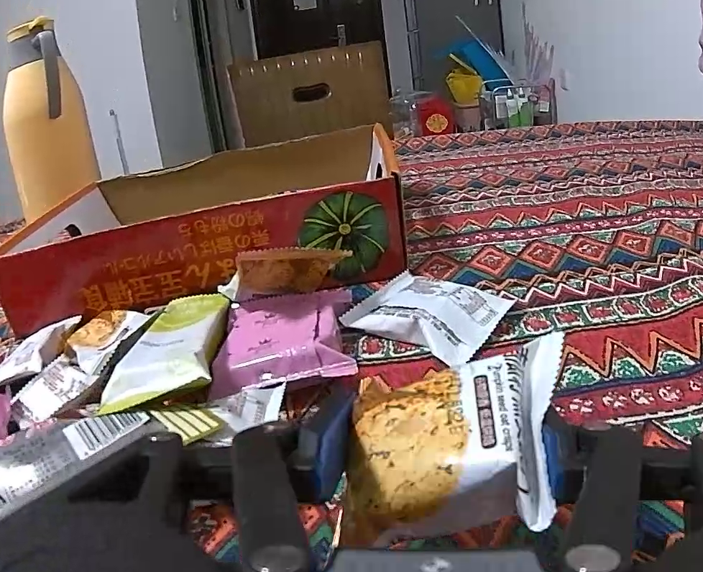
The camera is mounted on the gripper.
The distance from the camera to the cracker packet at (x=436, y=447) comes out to 0.113m.
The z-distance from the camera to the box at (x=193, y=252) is 0.347m.
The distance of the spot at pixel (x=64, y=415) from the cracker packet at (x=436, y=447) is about 0.217m.
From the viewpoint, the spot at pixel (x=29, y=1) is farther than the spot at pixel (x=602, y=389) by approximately 2.223m.
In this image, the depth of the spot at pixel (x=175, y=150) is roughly 3.045m.
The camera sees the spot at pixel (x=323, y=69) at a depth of 1.280m.
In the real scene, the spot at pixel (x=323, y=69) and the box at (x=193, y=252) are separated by 1.069m, point to point.
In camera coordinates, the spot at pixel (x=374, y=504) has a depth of 0.112m.
